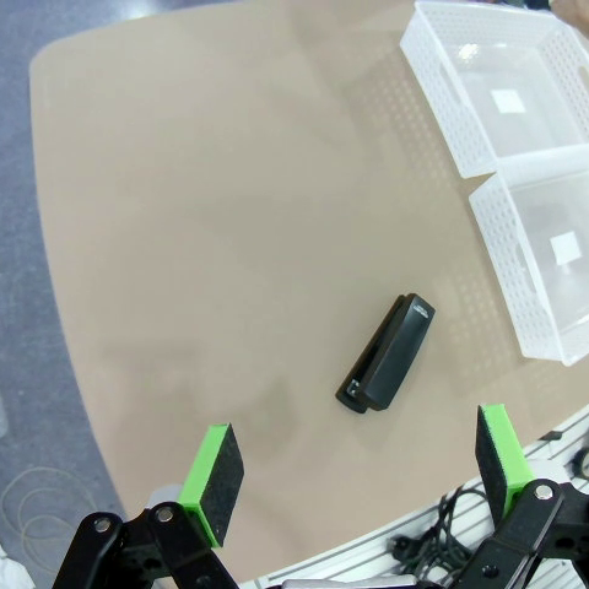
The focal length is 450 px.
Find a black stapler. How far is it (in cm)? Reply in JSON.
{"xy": [385, 354], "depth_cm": 37.7}
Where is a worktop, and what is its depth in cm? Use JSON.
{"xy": [227, 221], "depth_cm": 40.4}
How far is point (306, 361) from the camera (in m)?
0.40
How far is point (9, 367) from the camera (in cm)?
106.7
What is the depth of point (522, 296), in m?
0.43
